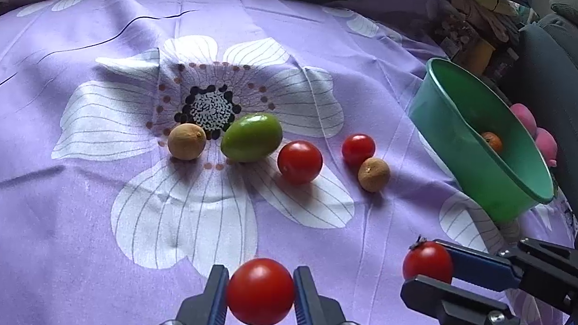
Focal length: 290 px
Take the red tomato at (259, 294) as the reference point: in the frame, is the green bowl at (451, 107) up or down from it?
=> up
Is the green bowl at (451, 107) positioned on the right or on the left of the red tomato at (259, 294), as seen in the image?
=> right
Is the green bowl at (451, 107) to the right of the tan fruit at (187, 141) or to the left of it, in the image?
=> right
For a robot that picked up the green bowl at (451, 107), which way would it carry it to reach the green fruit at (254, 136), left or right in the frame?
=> left
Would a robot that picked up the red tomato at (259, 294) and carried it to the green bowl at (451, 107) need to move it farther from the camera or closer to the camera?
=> farther
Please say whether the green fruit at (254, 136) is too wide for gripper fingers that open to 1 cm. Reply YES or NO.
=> YES
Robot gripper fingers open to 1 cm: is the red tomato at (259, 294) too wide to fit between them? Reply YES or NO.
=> YES
